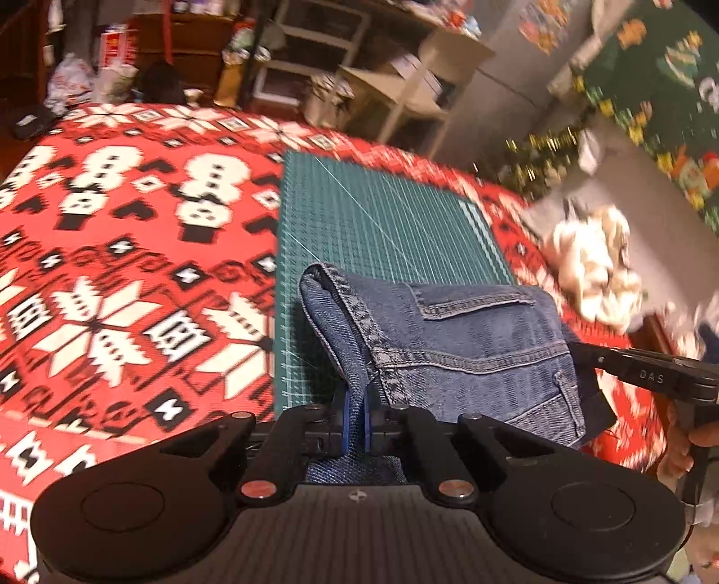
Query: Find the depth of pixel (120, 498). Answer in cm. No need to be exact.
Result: That's 5 cm.
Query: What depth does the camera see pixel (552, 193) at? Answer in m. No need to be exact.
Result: Its depth is about 1.45 m.
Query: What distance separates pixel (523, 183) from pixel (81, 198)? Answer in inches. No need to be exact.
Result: 67 in or so.
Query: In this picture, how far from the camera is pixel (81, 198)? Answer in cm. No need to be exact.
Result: It's roughly 23 cm from the lens.
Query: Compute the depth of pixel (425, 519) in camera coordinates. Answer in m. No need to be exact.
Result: Approximately 0.05 m.
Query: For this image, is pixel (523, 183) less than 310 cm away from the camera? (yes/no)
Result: yes
